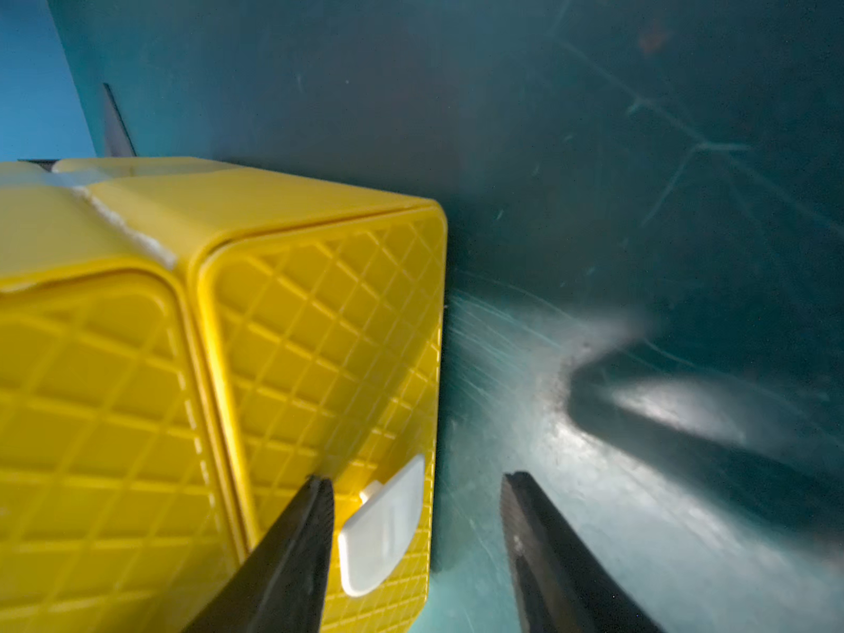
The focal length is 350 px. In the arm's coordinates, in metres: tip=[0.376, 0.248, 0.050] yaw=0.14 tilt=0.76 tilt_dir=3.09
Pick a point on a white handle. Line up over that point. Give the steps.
White handle: pixel (382, 528)
Where the gripper would land: (503, 430)
Offset right in the image ≈ -0.015 m
Offset up in the image ≈ -0.017 m
Image right, in the arm's axes = (cos(yaw), sin(yaw)) = (cos(0.14), sin(0.14)) = (0.990, 0.140)
Image up, in the arm's axes = (-sin(yaw), cos(yaw)) = (-0.140, 0.990)
Move = offset right × image right + offset up × image up = -0.015 × (0.990, 0.140) + (-0.017) × (-0.140, 0.990) = (-0.012, -0.019) m
Goal = tip + move = (0.376, 0.248) + (-0.012, -0.019) = (0.364, 0.229) m
Distance to move = √((-0.012)² + (-0.019)²) = 0.022 m
Already lined up (within 0.02 m)? 0.022 ≥ 0.02, so no
